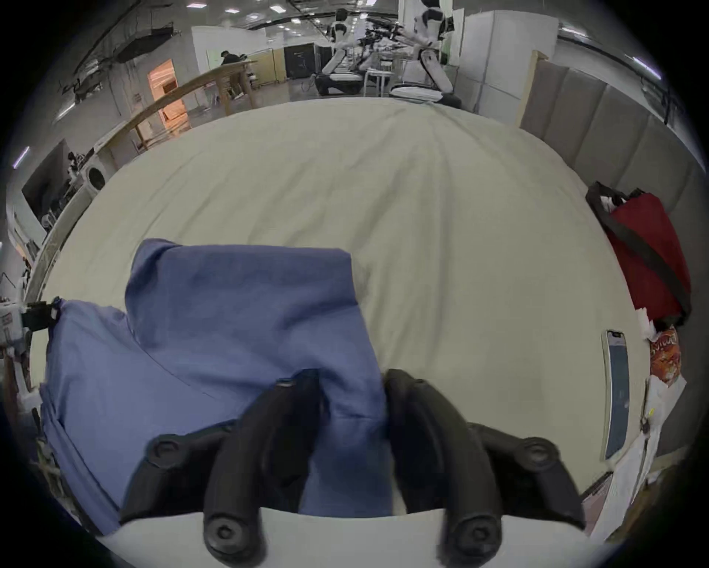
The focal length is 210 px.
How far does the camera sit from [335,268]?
12.4 centimetres

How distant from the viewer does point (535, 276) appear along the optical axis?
141 mm

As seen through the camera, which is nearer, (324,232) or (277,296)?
(277,296)

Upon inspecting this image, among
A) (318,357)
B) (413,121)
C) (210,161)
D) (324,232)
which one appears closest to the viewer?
(318,357)

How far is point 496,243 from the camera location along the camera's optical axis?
15.8cm

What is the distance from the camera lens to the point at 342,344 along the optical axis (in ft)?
0.35

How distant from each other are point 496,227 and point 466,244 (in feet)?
0.17

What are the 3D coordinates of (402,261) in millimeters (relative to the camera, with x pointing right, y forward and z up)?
(35, 148, 16)

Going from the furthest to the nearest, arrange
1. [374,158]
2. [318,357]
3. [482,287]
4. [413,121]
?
[413,121]
[374,158]
[482,287]
[318,357]

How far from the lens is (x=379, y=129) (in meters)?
0.30

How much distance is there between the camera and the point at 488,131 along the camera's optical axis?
36.3cm

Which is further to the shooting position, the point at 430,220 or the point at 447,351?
the point at 430,220

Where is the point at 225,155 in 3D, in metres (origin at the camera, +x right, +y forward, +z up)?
(-0.223, 0.271, 0.221)

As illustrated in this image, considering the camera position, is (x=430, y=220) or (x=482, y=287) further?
(x=430, y=220)

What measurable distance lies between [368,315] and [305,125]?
1.280 feet

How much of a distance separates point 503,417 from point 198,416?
185mm

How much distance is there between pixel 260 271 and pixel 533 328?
0.647 feet

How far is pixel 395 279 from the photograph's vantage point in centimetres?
13.9

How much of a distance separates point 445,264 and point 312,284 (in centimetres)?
9.7

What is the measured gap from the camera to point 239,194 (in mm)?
198

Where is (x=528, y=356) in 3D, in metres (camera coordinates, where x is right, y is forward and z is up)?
(0.122, 0.108, -0.051)

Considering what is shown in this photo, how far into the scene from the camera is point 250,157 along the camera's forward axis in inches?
9.90

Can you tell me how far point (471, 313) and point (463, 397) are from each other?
0.06 meters
